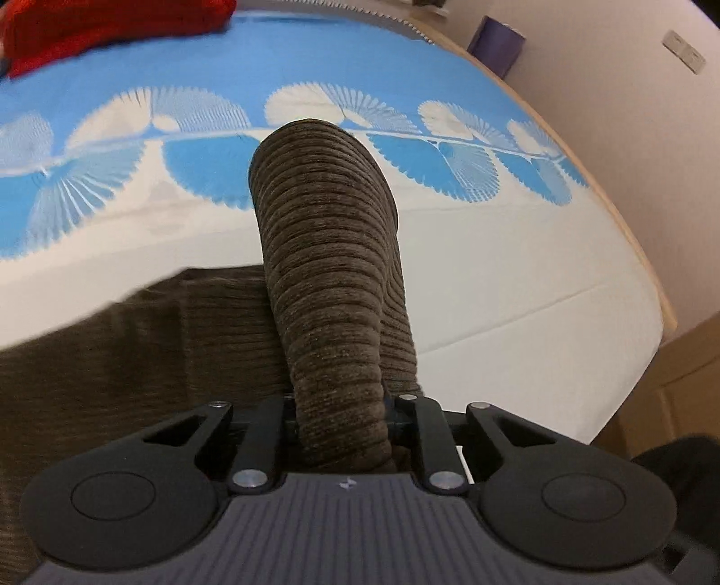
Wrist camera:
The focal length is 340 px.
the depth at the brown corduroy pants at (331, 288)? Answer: 103 mm
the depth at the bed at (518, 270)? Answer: 438 mm
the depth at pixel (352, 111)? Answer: 500 mm
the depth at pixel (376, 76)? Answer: 619 mm
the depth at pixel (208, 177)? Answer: 338 mm
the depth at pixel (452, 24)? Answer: 1081 mm
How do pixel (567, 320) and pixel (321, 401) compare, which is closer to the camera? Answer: pixel (321, 401)
